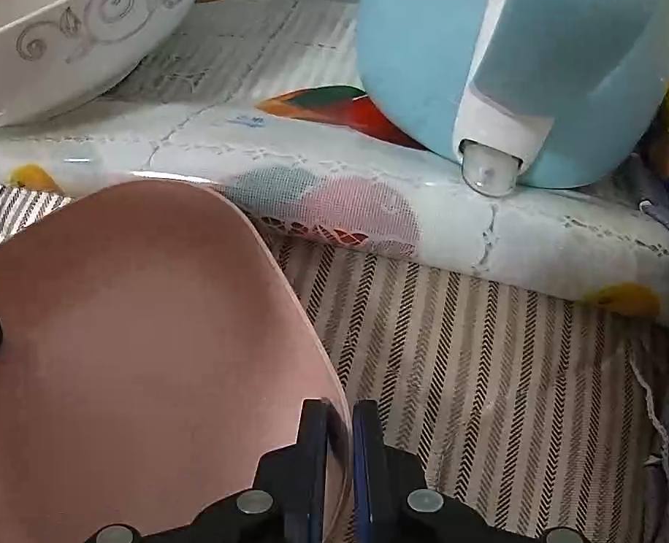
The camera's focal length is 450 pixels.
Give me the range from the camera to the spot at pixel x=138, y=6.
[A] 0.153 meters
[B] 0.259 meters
A
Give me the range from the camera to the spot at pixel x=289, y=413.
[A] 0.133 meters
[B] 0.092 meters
A
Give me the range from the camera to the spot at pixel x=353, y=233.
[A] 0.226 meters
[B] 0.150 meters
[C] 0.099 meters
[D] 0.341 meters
B
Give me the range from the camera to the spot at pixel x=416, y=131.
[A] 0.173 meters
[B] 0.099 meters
A
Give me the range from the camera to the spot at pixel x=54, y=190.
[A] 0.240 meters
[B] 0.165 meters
B
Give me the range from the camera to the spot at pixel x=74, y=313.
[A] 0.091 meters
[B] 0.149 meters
B
